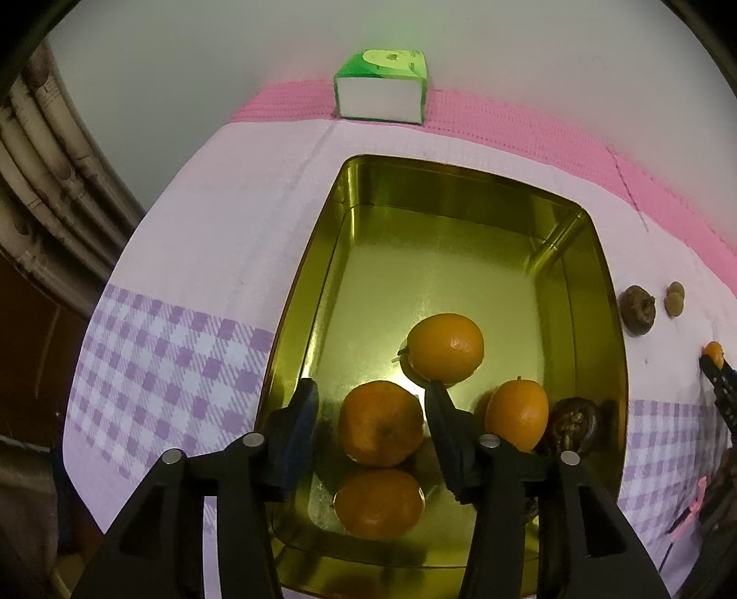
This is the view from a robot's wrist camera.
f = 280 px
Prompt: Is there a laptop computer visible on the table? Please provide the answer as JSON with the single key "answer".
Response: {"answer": "no"}

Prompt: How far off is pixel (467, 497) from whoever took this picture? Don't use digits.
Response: six centimetres

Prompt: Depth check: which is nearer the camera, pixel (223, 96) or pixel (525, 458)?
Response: pixel (525, 458)

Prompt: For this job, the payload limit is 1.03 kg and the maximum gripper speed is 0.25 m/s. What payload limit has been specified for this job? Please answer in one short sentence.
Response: The payload limit is 1.03 kg.

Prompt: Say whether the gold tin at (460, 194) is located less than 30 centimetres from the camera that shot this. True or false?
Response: true

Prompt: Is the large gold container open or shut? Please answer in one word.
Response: Open

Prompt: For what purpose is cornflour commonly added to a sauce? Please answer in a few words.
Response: To thicken it

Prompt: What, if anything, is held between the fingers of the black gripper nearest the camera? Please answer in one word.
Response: Nothing

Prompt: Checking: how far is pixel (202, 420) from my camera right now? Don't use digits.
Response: fourteen centimetres

